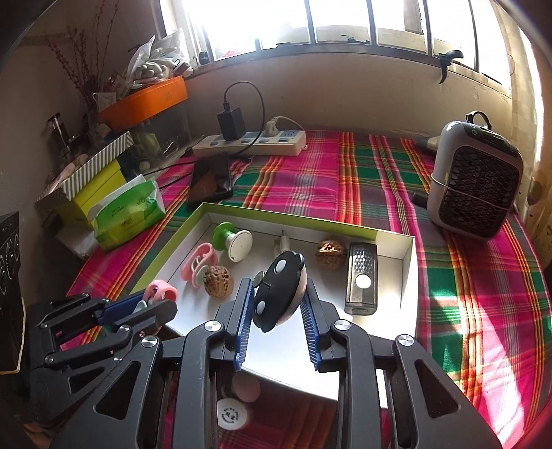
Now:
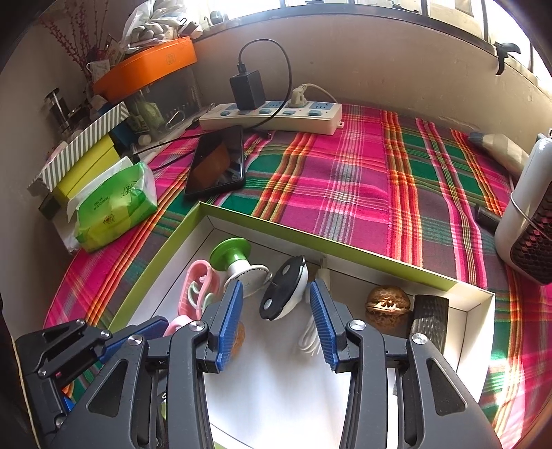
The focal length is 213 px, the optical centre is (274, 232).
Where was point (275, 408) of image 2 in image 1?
[260, 331]
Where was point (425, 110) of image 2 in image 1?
[379, 127]
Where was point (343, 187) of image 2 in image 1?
[303, 190]
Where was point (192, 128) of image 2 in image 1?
[186, 156]
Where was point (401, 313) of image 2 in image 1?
[339, 254]
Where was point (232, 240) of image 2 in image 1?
[226, 223]
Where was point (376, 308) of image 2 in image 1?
[320, 251]
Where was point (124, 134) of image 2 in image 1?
[125, 161]
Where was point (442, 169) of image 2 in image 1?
[386, 170]
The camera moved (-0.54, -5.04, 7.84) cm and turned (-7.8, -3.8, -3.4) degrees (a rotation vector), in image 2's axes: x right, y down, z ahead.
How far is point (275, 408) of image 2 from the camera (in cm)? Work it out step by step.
In image 1: (260, 331)
Lens distortion: too large to triangulate
Estimated depth ≈ 10.0 cm
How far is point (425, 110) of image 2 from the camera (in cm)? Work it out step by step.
In image 1: (379, 127)
Lens distortion: too large to triangulate
Estimated depth ≈ 29.1 cm
